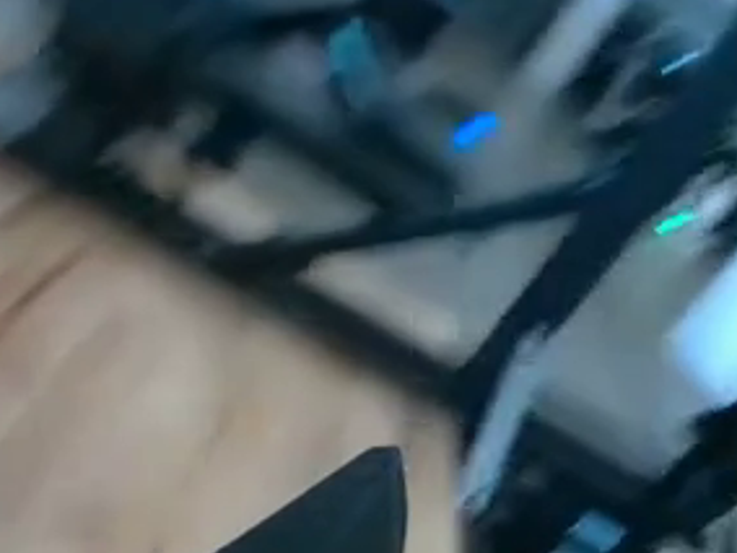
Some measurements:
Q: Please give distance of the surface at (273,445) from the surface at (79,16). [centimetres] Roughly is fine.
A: ~31 centimetres
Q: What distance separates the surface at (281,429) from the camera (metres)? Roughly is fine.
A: ~0.64 metres
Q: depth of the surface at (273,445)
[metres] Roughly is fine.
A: ~0.62 metres
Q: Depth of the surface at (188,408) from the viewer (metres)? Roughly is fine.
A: ~0.60 metres
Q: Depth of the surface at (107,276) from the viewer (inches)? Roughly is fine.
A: ~27 inches
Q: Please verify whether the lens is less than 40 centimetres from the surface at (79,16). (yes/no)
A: no
